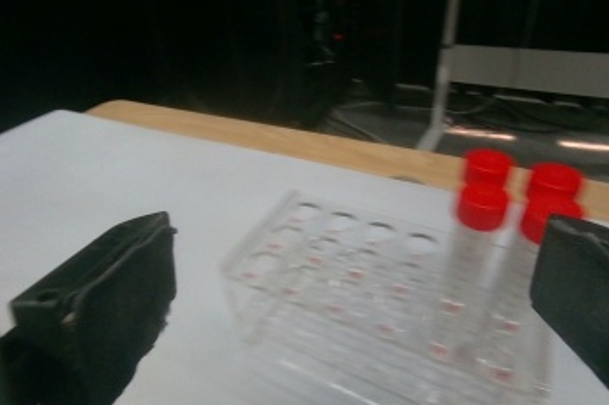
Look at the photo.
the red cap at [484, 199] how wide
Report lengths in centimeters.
1.6 cm
